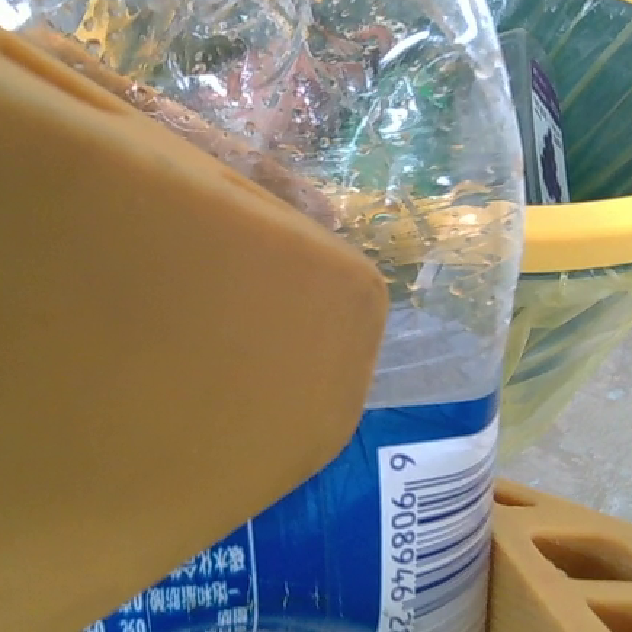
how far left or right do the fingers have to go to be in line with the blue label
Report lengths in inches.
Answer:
right: 0.2 inches
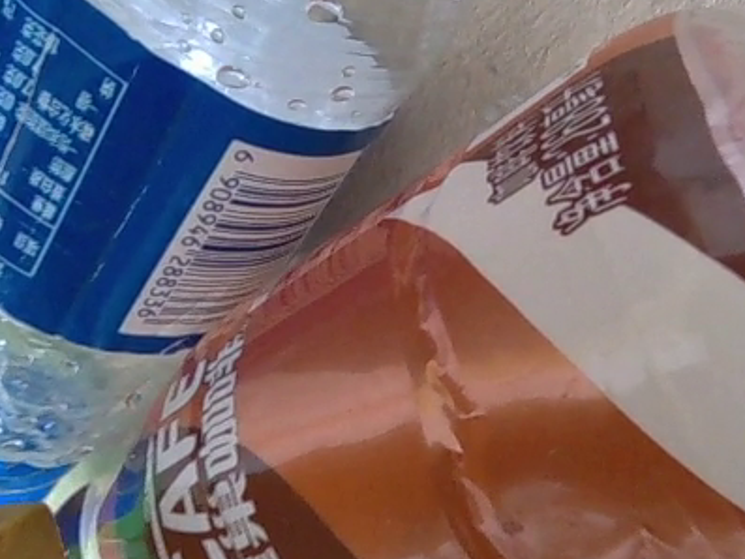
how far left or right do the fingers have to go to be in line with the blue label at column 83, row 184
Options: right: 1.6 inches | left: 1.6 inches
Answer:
left: 1.6 inches
